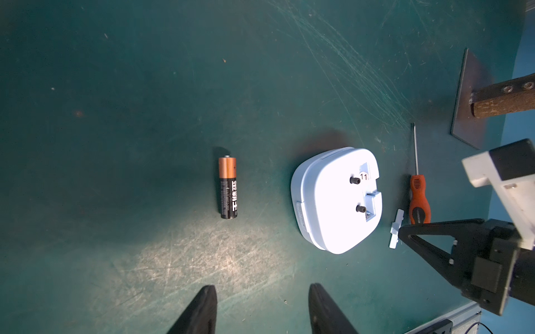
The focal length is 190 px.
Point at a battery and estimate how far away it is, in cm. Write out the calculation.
Location: (227, 162)
Edge pixels: (227, 155), (229, 218)
Apparent size = sqrt((229 - 227)^2 + (218 - 155)^2) = 63 px
True size ≈ 5.0 cm
Distance = focal length * true size / apparent size = 190 * 5.0 / 63 = 15.1 cm
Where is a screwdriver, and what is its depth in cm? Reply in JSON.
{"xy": [418, 209], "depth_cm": 28.3}
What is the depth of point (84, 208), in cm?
12.4
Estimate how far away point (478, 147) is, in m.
0.386
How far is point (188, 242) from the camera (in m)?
0.156
